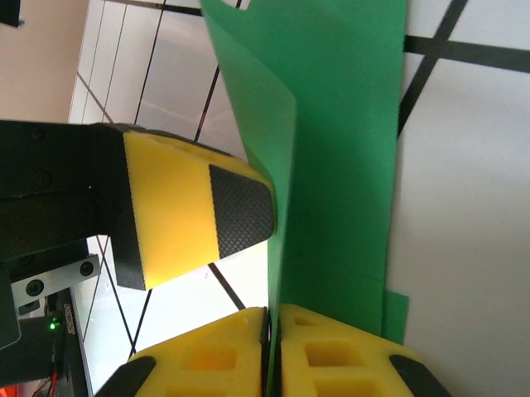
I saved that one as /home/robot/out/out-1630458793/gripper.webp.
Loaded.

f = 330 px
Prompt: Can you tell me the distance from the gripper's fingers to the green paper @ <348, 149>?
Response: 2.1 inches

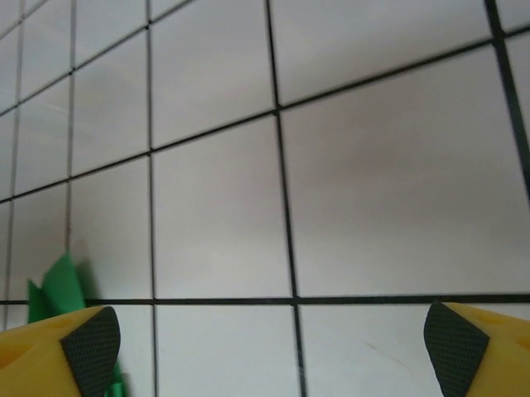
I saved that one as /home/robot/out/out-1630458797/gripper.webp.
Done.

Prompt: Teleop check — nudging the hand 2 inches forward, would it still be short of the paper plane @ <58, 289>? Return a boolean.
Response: true

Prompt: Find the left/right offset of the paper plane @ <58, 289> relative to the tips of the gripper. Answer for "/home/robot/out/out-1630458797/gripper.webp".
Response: left: 6.3 inches

